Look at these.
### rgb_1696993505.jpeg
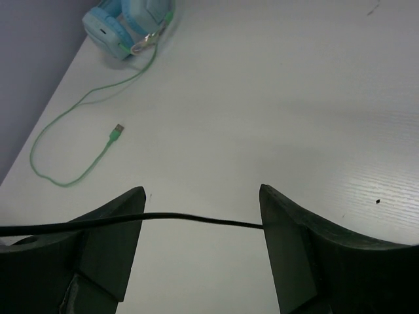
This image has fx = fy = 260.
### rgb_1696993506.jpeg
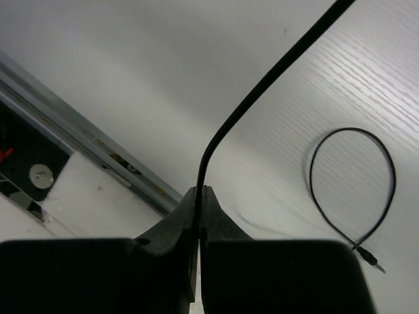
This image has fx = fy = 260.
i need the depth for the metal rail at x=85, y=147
29.4cm
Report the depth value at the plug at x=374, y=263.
24.9cm
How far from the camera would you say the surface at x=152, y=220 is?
28.6cm
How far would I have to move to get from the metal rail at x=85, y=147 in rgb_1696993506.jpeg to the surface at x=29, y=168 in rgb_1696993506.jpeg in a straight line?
7.2cm
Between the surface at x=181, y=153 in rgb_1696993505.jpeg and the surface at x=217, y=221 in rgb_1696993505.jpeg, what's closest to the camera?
the surface at x=217, y=221 in rgb_1696993505.jpeg
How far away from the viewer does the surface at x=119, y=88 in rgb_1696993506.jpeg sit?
27.0cm
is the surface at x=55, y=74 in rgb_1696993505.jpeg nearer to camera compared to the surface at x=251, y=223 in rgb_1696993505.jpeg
no
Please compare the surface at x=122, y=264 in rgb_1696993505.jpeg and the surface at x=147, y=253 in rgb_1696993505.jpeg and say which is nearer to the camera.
the surface at x=122, y=264 in rgb_1696993505.jpeg
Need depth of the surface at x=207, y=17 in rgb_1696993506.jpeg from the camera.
24.3cm
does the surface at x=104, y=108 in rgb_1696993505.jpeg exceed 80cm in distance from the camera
no
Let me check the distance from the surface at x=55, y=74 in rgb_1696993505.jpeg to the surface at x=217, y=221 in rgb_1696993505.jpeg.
64.1cm
